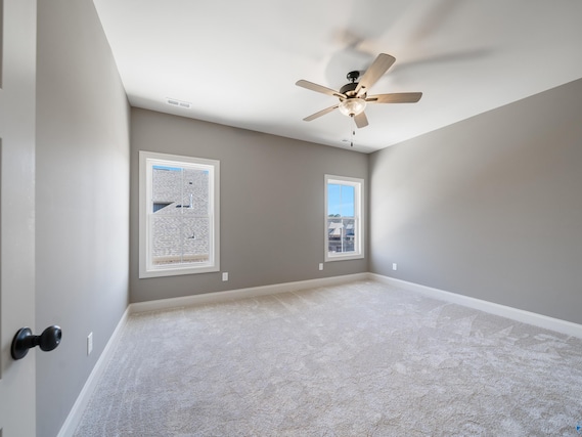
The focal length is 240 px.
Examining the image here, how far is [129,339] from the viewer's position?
249cm

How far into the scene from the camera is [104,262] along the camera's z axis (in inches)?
82.9

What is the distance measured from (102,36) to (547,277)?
5.10m

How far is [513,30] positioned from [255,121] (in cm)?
292

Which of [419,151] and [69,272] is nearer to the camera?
[69,272]

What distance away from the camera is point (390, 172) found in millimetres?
4787

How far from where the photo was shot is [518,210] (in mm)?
3053

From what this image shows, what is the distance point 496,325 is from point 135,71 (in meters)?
4.94

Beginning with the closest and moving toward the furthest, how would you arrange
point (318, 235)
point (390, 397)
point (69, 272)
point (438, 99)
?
point (69, 272) < point (390, 397) < point (438, 99) < point (318, 235)

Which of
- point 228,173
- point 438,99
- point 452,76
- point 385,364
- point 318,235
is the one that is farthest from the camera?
point 318,235

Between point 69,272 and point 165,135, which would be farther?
point 165,135

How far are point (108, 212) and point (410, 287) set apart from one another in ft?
14.9

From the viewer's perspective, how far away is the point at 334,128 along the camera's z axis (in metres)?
3.94

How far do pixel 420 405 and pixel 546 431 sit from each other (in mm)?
680

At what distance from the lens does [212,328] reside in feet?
9.07

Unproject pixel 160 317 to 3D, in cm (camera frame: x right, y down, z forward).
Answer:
(-164, 125, 303)

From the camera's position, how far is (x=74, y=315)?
1.49m

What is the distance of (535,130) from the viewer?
2.89 meters

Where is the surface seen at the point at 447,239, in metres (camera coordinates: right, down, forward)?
(2.45, 0.34, 3.80)

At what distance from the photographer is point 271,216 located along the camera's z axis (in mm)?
4183

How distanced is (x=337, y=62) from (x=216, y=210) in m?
2.51

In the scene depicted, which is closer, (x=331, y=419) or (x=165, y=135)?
(x=331, y=419)

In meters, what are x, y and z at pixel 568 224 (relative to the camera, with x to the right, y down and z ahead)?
(3.05, 0.07, 2.67)
